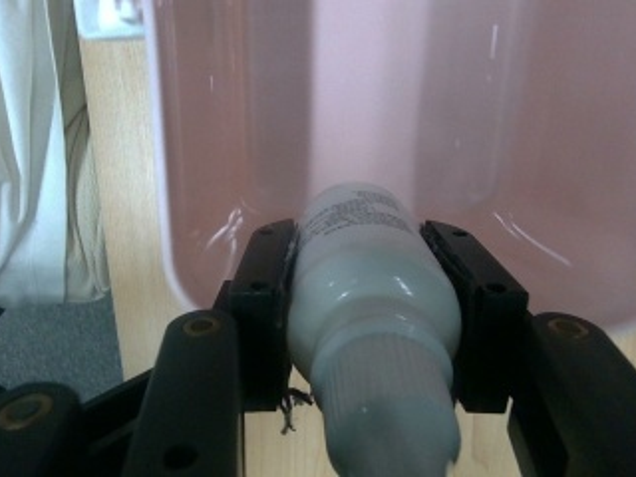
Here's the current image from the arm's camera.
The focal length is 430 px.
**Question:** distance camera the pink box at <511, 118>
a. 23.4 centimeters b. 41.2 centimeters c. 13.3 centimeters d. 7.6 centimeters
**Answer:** a.

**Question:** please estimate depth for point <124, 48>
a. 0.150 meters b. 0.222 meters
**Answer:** b.

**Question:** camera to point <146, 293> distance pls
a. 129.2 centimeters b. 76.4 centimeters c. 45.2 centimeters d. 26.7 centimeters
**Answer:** d.

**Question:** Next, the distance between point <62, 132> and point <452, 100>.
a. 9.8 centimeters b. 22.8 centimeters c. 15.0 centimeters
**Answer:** b.

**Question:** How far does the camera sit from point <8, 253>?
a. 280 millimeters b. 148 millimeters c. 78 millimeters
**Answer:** a.

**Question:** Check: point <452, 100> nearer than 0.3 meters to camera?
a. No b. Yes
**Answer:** b.

